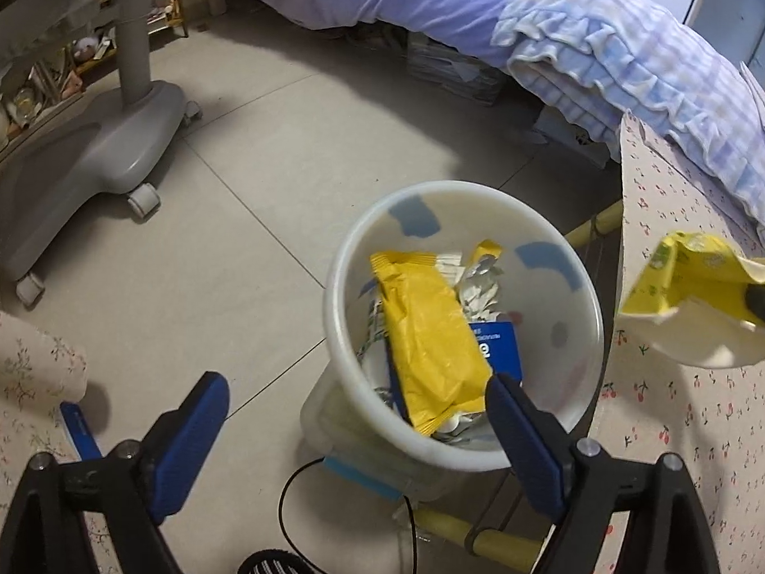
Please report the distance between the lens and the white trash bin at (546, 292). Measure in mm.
241 millimeters

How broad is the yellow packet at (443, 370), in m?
0.05 meters

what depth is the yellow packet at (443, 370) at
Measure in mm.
191 millimeters

